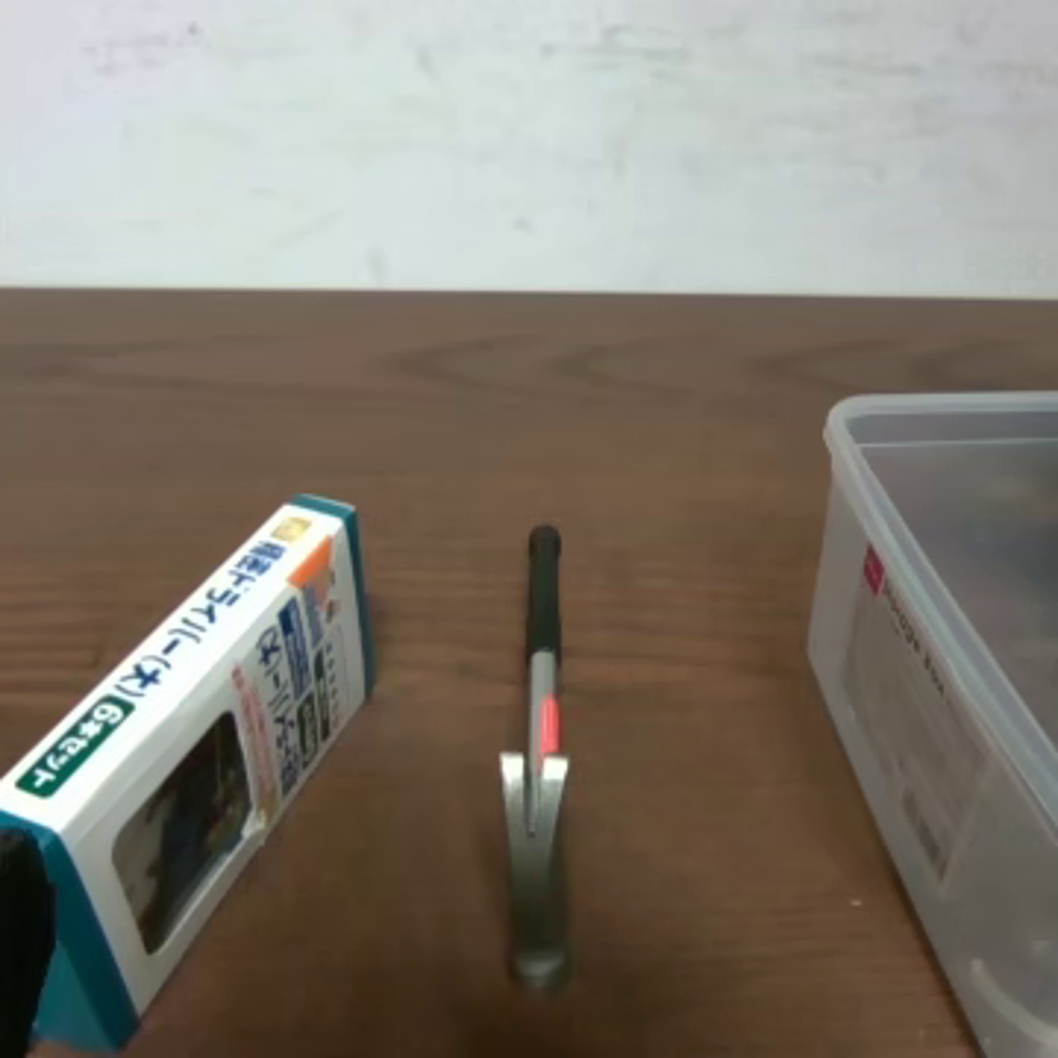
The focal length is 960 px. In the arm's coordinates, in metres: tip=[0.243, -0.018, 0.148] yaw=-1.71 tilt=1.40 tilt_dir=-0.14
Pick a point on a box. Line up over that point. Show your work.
Box: at (160, 780)
Spot straight below the gripper: below the picture
Error right in the picture ≈ -0.094 m
Error up in the picture ≈ 0.086 m
Picture right, in the arm's axes = (cos(yaw), sin(yaw)) = (cos(-1.71), sin(-1.71)) = (-0.139, -0.990)
Picture up, in the arm's axes = (-sin(yaw), cos(yaw)) = (0.990, -0.139)
Move = error right × picture right + error up × picture up = -0.094 × (-0.139, -0.990) + 0.086 × (0.990, -0.139) = (0.098, 0.081) m
Goal = tip + move = (0.243, -0.018) + (0.098, 0.081) = (0.341, 0.063) m
Distance to move = √(0.098² + 0.081²) = 0.127 m
Lined up to begin with (within 0.02 m)? 0.127 ≥ 0.02, so no
